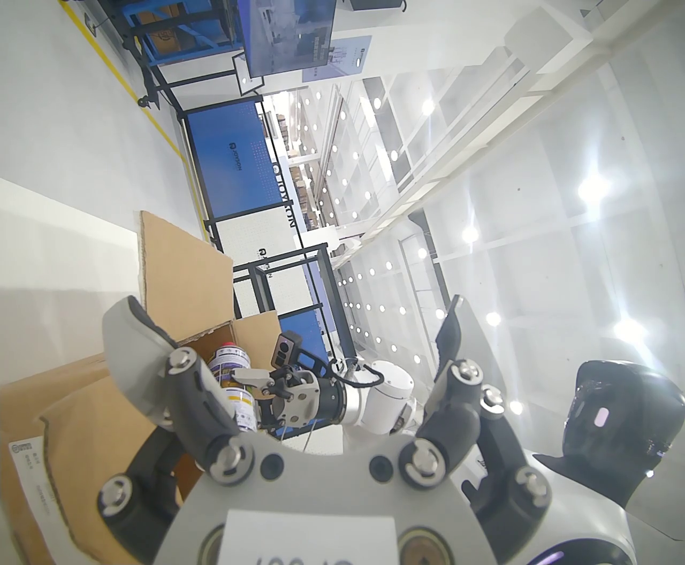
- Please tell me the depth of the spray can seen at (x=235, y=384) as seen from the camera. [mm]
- 309 mm.
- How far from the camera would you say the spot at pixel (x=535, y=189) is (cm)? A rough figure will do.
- 377 cm.
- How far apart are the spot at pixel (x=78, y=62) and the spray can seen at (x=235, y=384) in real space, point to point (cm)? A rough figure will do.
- 231 cm.
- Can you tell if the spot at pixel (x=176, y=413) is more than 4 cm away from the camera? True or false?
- True.
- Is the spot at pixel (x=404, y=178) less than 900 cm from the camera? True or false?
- True.
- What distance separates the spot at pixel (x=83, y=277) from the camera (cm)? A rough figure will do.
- 35 cm.
